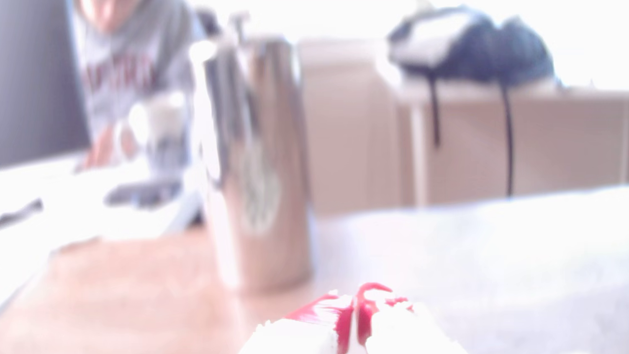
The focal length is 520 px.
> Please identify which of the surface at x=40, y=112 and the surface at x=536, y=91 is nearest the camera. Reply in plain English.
It's the surface at x=40, y=112.
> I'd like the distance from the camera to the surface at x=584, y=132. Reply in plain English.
The surface at x=584, y=132 sits about 2.14 m away.
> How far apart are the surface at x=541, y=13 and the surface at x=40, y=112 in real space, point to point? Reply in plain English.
Approximately 2.06 m.
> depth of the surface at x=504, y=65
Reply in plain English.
2.07 m from the camera.
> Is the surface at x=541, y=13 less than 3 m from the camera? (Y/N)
Y
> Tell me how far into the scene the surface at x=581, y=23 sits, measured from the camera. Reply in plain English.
Around 1.96 m.
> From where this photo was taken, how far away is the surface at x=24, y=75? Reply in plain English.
Somewhere near 0.59 m.
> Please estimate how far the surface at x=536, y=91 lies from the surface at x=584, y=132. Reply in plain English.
My estimate is 0.33 m.
